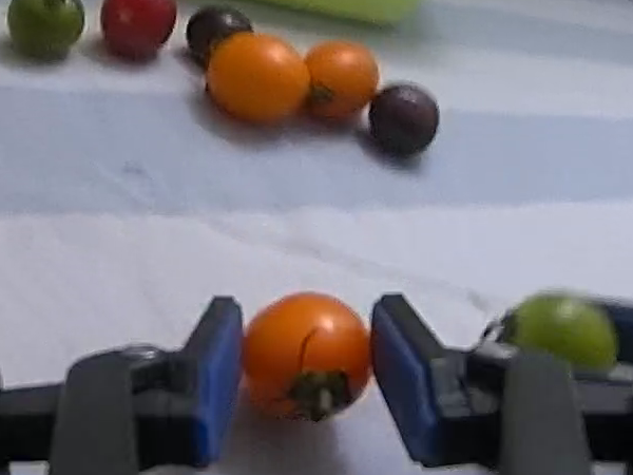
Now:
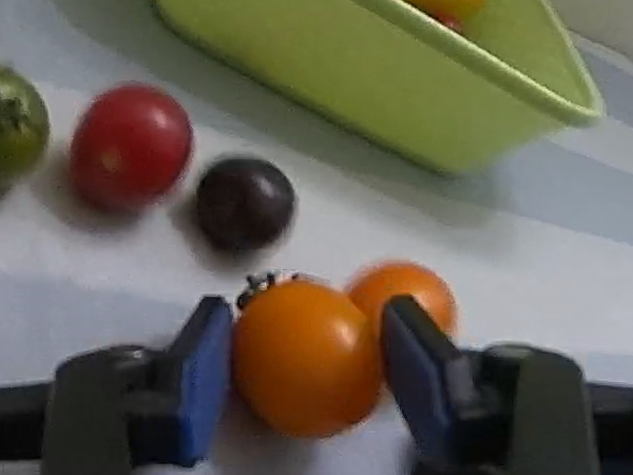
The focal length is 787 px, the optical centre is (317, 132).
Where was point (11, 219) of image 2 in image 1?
[69, 69]
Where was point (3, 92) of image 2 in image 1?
out of view
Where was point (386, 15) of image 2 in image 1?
out of view
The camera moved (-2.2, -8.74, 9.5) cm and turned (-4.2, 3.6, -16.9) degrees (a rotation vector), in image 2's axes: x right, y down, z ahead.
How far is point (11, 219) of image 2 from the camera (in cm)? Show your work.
Same point in image 1: (69, 69)
Lens distortion: too large to triangulate
Depth by eye ≈ 16.4 cm
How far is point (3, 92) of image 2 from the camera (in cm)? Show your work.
Same point in image 1: out of view, so can't triangulate
Depth by eye ≈ 15.3 cm
